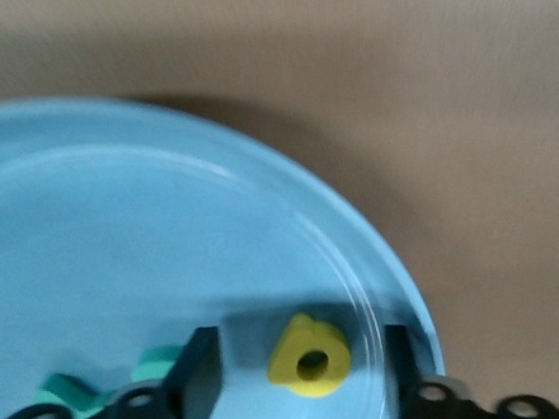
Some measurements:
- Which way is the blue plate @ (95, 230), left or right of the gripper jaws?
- left
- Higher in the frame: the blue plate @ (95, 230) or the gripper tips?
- the blue plate @ (95, 230)
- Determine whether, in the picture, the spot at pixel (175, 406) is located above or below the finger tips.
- below
